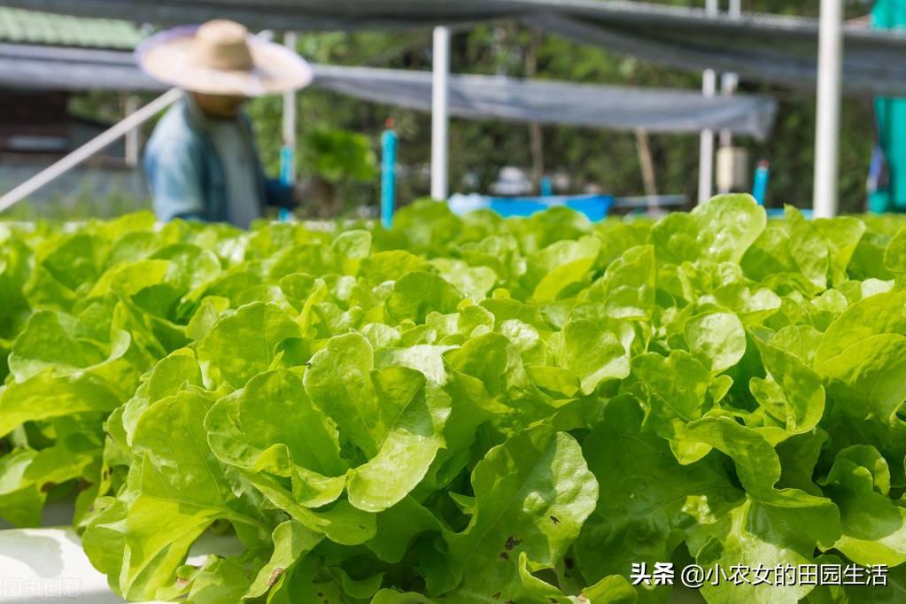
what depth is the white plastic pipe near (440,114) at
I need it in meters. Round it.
4.37 meters
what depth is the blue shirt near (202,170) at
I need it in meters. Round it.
3.60 meters
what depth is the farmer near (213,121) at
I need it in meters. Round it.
3.70 meters
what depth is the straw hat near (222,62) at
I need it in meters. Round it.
3.73 meters
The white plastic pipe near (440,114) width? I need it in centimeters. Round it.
5 centimeters
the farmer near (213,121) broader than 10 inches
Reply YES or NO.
YES
